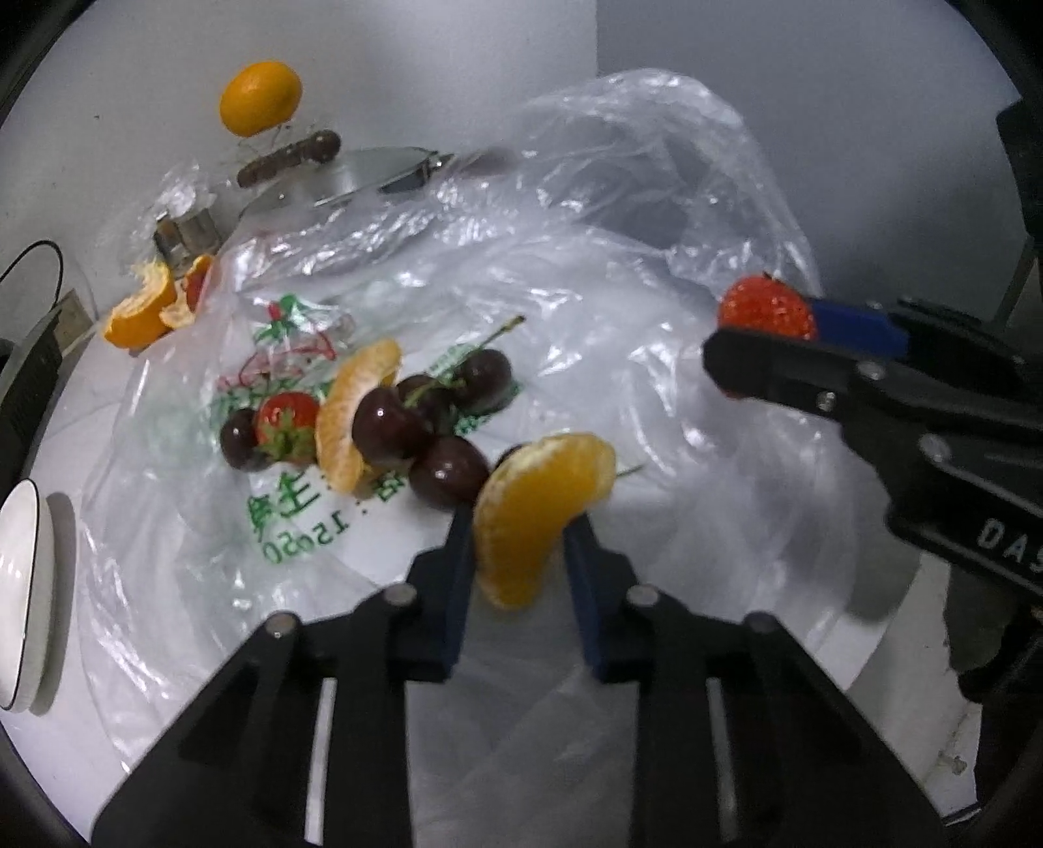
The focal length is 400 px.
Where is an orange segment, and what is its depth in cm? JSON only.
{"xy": [552, 478], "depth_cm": 10.5}
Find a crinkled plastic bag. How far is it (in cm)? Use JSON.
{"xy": [624, 198], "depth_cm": 15.8}
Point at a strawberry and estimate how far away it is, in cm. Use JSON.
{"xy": [766, 304], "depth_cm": 9.6}
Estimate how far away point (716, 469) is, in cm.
15.0
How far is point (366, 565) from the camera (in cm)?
13.3
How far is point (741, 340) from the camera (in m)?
0.09
